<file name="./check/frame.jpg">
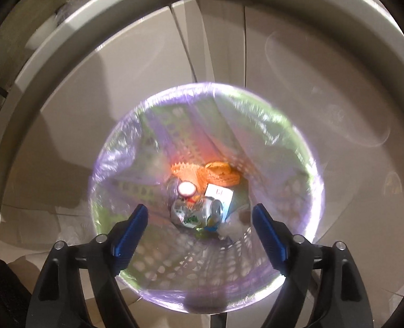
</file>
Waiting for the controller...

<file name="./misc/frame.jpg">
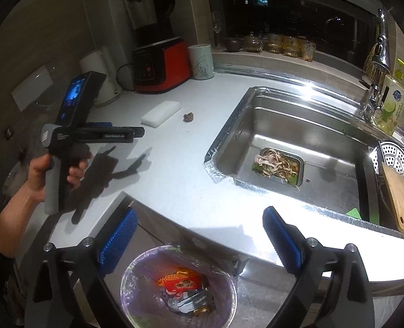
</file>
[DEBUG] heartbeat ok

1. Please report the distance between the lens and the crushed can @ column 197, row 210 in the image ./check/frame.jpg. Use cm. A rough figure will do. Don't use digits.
Thirty-two centimetres.
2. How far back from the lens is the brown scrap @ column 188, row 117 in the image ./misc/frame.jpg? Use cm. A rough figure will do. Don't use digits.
Thirty-eight centimetres.
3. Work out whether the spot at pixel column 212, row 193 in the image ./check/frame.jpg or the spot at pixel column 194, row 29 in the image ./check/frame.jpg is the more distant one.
The spot at pixel column 212, row 193 in the image ./check/frame.jpg.
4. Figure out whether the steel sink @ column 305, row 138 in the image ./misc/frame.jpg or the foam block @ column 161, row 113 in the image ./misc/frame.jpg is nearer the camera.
The foam block.
